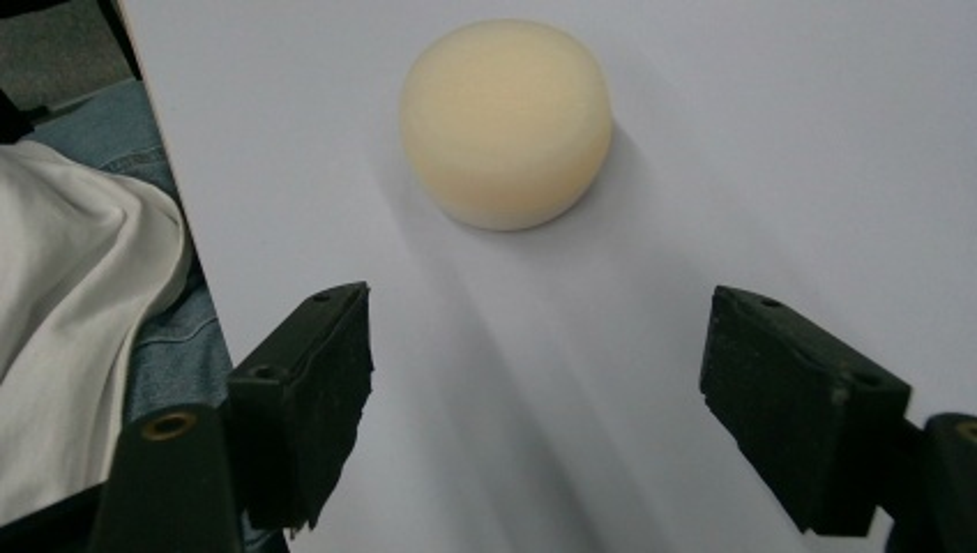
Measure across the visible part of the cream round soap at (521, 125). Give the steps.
True size ≈ 6.2 cm
Edges: (402, 125), (611, 125)
Apparent size = 611 - 402 = 209 px
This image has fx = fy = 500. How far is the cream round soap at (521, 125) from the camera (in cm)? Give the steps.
Distance = focal length × true size / apparent size = 500 × 6.2 / 209 = 14.8 cm
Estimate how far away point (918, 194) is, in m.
0.159
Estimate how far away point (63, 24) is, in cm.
114.8
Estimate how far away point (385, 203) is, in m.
0.177
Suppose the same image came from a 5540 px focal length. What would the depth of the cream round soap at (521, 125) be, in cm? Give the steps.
Distance = focal length × true size / apparent size = 5540 × 6.2 / 209 = 164.3 cm
